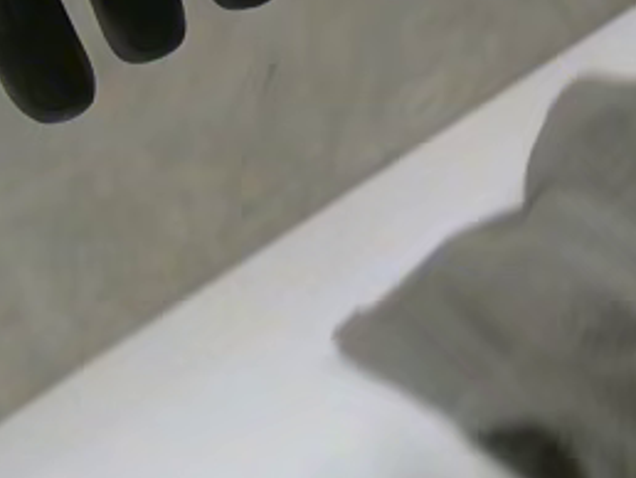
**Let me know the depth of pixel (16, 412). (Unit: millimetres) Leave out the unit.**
690

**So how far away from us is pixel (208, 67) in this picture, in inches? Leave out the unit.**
26.0

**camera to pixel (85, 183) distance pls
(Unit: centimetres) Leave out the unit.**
66.5

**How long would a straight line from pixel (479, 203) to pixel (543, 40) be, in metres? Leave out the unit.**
0.233

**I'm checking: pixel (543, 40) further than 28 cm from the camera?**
yes

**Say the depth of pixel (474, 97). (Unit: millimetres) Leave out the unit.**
689

